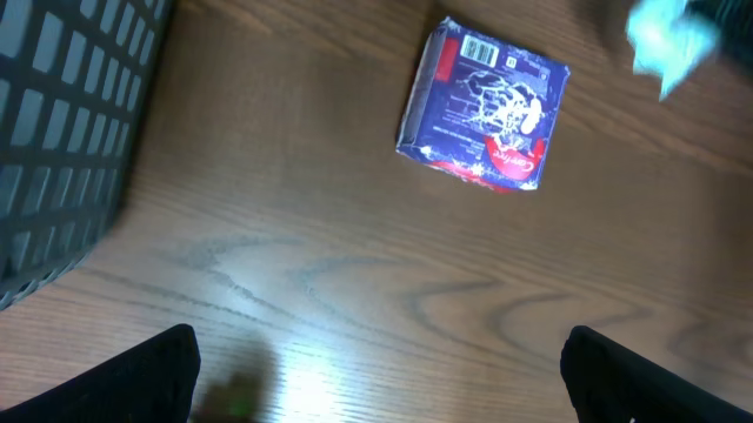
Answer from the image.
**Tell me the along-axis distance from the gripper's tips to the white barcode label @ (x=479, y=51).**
0.285 m

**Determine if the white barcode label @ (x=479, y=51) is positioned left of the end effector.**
No

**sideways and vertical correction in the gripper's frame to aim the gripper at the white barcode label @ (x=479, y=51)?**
Right: 0.086 m, up: 0.053 m

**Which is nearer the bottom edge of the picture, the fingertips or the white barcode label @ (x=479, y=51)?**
The fingertips

